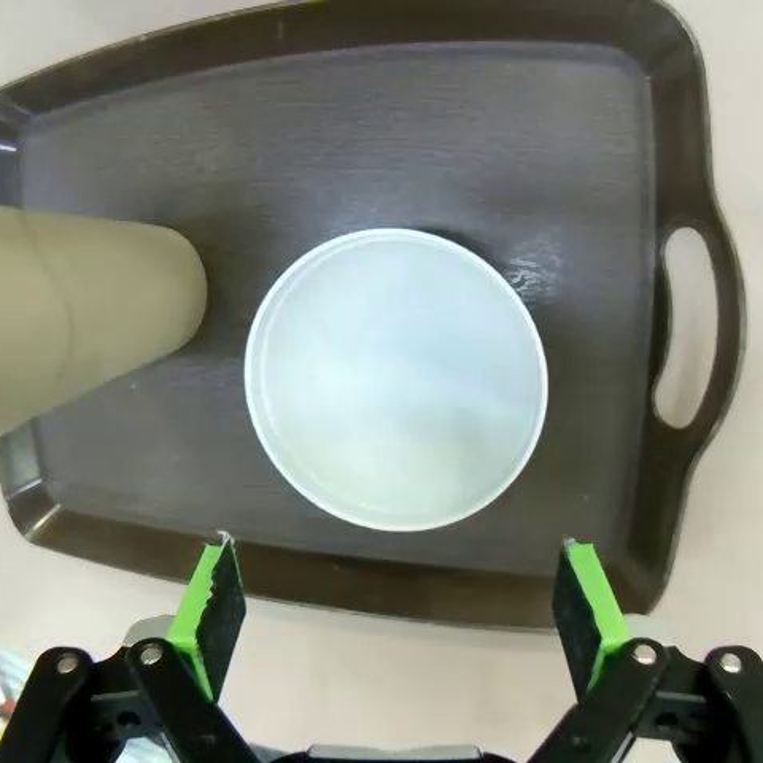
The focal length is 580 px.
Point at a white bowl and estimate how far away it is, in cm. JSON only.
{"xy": [396, 379], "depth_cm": 25.9}
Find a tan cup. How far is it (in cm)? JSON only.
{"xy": [34, 334], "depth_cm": 15.1}
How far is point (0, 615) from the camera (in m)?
0.396
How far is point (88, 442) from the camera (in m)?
0.314
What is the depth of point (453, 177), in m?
0.234
